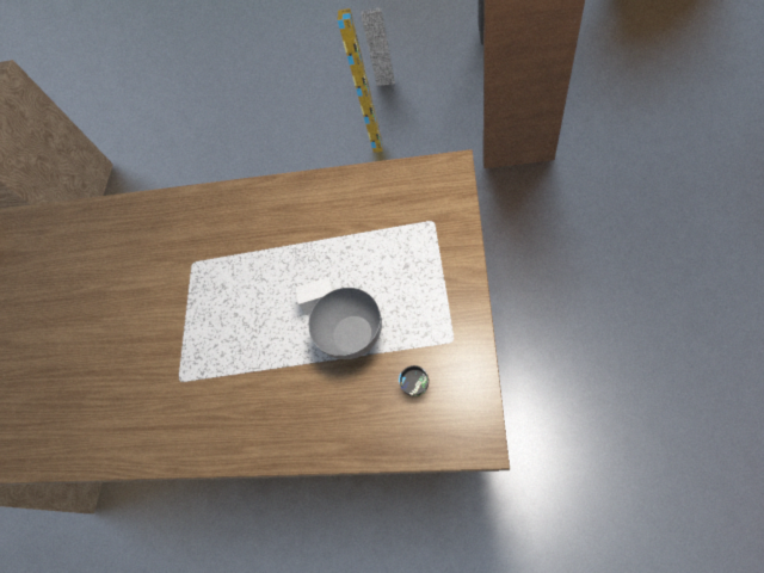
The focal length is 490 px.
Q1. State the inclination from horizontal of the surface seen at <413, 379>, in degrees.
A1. 0°

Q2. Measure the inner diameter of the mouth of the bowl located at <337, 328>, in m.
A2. 0.16 m

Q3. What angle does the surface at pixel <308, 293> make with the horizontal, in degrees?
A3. 1°

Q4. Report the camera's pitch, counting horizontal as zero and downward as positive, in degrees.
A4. 61°

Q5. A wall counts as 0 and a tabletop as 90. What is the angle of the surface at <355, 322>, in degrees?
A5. 89°

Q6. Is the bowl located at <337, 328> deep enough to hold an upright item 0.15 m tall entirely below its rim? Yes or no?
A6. no

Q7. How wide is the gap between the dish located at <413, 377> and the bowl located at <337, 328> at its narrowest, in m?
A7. 0.08 m

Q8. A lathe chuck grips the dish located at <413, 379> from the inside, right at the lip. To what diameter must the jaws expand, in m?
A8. 0.06 m

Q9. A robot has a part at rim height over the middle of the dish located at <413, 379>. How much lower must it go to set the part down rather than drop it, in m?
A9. 0.02 m

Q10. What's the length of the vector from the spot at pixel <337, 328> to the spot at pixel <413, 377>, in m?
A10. 0.22 m

